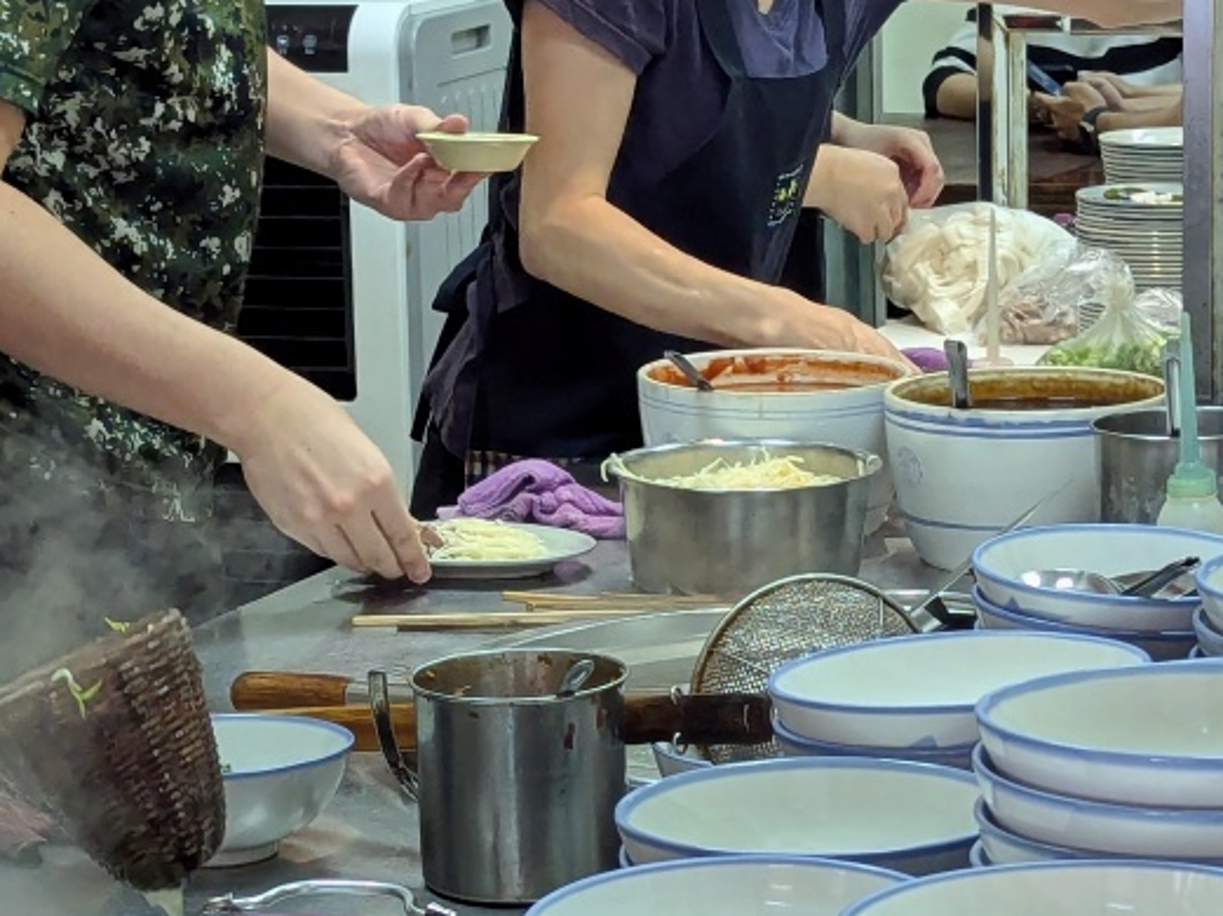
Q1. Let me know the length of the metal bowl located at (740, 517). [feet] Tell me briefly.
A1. It comes to about 0.5 ft.

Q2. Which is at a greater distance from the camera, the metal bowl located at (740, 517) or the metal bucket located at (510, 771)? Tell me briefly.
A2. The metal bowl is farther.

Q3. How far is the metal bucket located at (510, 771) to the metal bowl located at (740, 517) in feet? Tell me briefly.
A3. I get 1.9 ft.

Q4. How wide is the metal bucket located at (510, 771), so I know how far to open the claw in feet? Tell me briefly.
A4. I'd say 0.4 ft.

